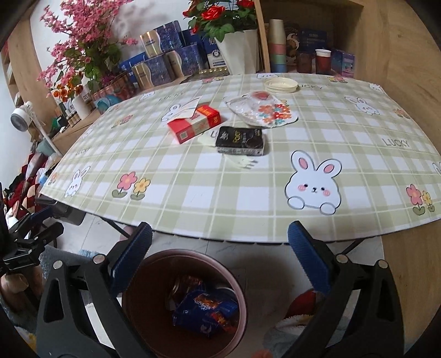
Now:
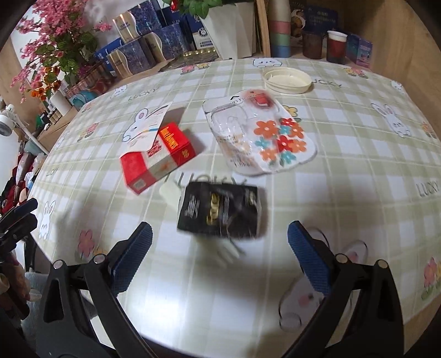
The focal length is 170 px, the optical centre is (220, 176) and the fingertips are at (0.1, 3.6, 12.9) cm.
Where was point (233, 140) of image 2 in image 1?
[245, 114]
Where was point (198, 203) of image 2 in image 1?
[227, 134]
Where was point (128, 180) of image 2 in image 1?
[176, 130]
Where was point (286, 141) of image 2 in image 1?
[278, 114]
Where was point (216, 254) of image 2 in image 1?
[238, 164]
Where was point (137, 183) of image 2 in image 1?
[182, 134]
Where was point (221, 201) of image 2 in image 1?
[241, 133]
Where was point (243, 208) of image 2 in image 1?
[254, 136]
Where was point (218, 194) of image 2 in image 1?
[239, 131]
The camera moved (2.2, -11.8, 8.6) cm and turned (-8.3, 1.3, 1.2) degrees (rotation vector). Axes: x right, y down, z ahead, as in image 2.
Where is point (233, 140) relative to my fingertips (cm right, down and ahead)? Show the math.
Same point in image 1: (245, 114)
Lens distortion: too large to triangulate
Depth ≈ 19.8 cm
Right of the camera = (x - centre x) * depth / focal length = (233 - 220) * 19.8 / 170 = 1.5 cm
Down from the camera = (y - centre y) * depth / focal length = (140 - 176) * 19.8 / 170 = -4.2 cm
From the fingertips = (right, down, depth) - fingertips = (1.5, -4.2, 19.8) - (0.1, 3.6, 12.9) = (1.4, -7.8, 6.9) cm
Would the fingertips close on that exact spot? no
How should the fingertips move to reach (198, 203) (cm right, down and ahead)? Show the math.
Same point in image 1: (227, 134)
Lens distortion: small
Without the rotation = (227, 134) rotated by (8.3, -1.3, -1.2) degrees = (222, 107)
Parallax in y = 107 - 203 = -96 px
Pixels from centre = 107 - 176 = -69 px
Depth = (focal length * move down - pixels from centre * move ahead) / parallax = (170 * (-11.8) - (-69) * 8.6) / (-96) = (-2006 - (-593.4)) / (-96) = -1412.6 / (-96) = 14.7 cm
Right of the camera = (x - centre x) * depth / focal length = (198 - 220) * 14.7 / 170 = -1.9 cm
Down from the camera = (y - centre y) * depth / focal length = (203 - 176) * 14.7 / 170 = 2.3 cm
From the fingertips = (right, down, depth) - fingertips = (-1.9, 2.3, 14.7) - (0.1, 3.6, 12.9) = (-2.0, -1.3, 1.8) cm
Would the fingertips close on that exact spot? no
